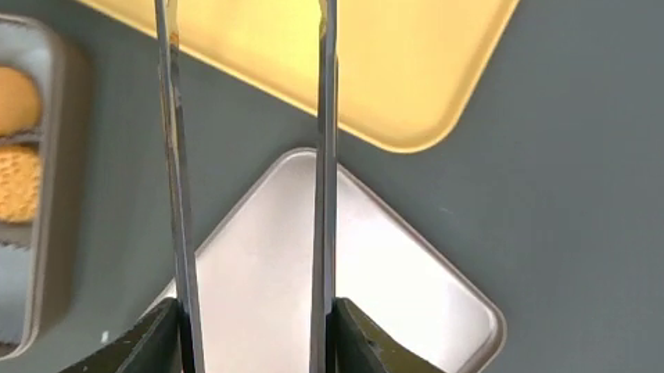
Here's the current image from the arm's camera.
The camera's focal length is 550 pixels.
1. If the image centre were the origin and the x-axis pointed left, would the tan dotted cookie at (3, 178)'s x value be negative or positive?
positive
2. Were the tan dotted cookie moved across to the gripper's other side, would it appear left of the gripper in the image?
no
